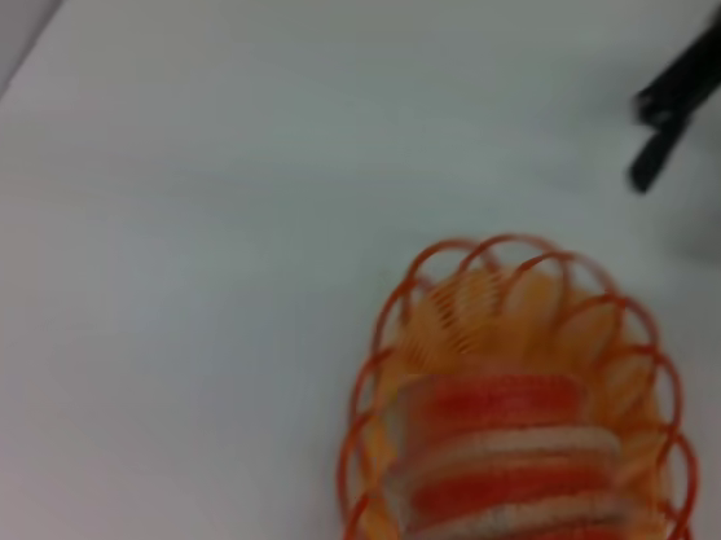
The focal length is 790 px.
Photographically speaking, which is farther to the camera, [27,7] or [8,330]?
[27,7]

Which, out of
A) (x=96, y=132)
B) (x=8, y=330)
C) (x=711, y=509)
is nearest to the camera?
(x=711, y=509)

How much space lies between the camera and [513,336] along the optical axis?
0.334 m

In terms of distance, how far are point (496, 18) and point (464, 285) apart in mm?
198

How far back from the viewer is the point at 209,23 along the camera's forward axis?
0.479 meters

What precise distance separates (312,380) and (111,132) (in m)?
0.191

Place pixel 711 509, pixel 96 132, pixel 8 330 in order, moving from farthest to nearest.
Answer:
pixel 96 132, pixel 8 330, pixel 711 509

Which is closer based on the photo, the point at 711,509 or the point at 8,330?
the point at 711,509

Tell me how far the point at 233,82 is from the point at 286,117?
0.042 meters

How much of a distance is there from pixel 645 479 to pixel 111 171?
30.2 cm

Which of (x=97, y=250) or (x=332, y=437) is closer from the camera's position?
(x=332, y=437)

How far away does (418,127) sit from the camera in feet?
1.407

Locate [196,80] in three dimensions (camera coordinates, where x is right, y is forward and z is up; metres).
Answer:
(-0.095, 0.456, 0.109)

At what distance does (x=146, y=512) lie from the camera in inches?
13.06

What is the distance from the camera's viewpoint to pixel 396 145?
1.389 ft

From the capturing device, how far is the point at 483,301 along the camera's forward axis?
1.116 ft

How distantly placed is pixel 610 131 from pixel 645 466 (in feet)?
0.610

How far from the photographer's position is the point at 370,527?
1.054 feet

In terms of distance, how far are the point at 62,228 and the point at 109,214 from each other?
0.024 meters

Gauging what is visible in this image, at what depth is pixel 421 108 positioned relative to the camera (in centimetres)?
43.6

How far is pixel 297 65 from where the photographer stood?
457 millimetres

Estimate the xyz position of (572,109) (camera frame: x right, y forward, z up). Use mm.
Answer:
(114, 429, 86)

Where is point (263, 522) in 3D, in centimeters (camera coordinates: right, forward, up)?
(-4.0, 32.7, -10.5)
